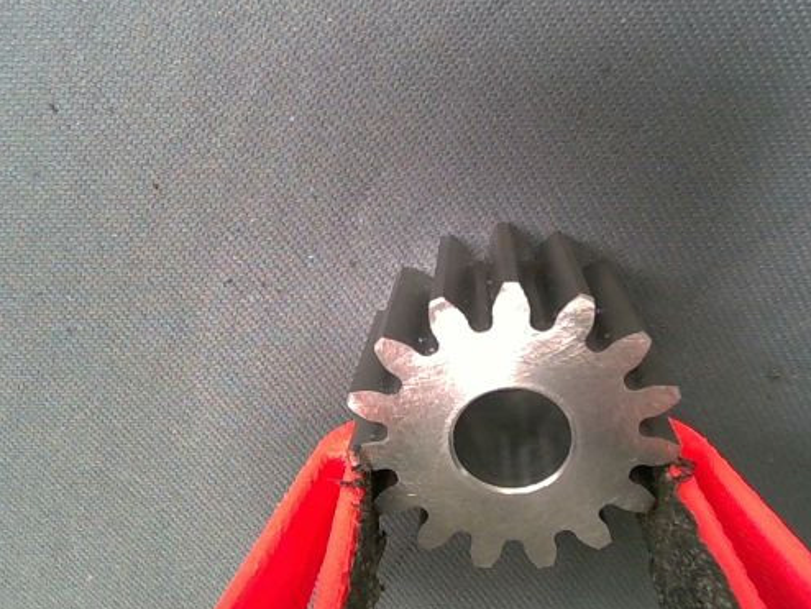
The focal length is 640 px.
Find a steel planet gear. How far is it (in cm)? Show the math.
Location: (519, 434)
Endpoints: (467, 251), (554, 539)
Apparent size = sqrt((554 - 467)^2 + (539 - 251)^2) = 301 px
Physical size: about 4.1 cm
Depth = focal length * physical size / apparent size = 640 * 4.1 / 301 = 8.7 cm
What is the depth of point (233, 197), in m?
0.095
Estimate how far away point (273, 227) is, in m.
0.096
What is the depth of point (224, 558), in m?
0.118
